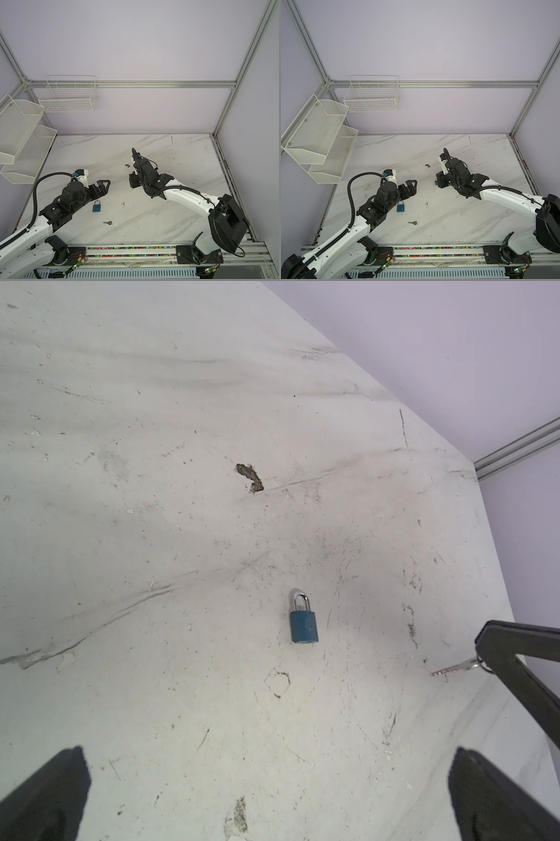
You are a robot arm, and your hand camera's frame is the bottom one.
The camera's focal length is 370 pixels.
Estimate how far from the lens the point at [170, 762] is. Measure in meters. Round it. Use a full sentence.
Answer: From where the picture was taken, the point at [170, 762] is about 0.22 m away.
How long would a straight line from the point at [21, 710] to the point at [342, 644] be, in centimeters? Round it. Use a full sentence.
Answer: The vector from the point at [21, 710] to the point at [342, 644] has a length of 25 cm.
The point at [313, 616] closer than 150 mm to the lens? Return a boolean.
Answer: False
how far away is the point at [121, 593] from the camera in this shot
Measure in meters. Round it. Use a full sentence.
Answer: The point at [121, 593] appears at a camera distance of 0.23 m.
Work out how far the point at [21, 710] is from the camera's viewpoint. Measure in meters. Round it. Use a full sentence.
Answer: The point at [21, 710] appears at a camera distance of 0.18 m.
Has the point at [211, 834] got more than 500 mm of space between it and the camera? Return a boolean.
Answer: False
